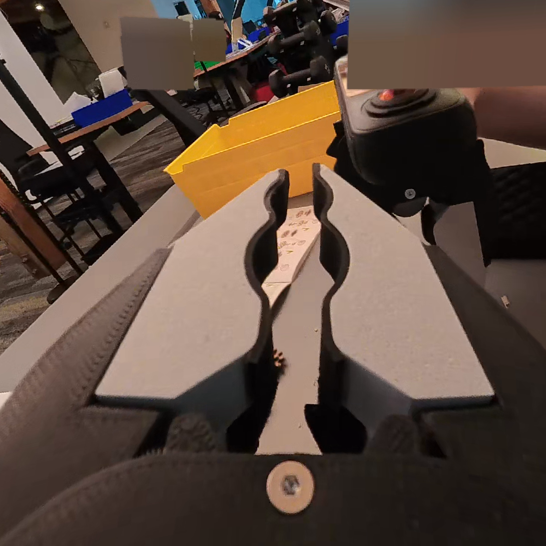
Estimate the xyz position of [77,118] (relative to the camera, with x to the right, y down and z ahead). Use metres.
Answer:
(-1.130, -0.917, 2.315)

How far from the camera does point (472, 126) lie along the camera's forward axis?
12.7cm

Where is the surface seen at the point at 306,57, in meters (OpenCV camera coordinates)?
(0.096, -0.630, 1.079)

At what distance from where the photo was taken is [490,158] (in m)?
0.438

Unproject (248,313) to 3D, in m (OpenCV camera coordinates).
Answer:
(-0.004, 0.007, 0.082)

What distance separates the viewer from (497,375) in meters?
0.068

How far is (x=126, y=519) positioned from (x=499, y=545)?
43 mm

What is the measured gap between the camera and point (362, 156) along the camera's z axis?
0.451 feet

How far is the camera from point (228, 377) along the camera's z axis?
0.073 m

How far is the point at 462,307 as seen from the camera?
7.9 cm

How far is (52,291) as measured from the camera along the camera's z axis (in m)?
2.641

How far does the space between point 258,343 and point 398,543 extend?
0.118 feet

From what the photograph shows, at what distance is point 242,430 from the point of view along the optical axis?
302 millimetres

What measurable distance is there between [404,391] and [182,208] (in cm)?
71.6

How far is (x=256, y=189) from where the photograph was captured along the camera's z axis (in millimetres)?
117
